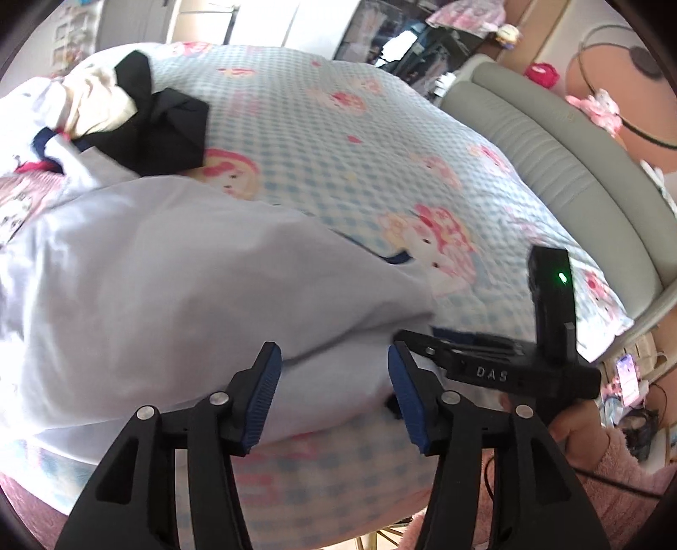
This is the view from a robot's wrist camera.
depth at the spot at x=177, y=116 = 24.0 cm.
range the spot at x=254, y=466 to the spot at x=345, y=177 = 38.4 cm.
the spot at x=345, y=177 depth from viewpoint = 38.4 cm.
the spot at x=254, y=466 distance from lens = 13.5 cm.
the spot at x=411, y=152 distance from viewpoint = 58.8 cm.
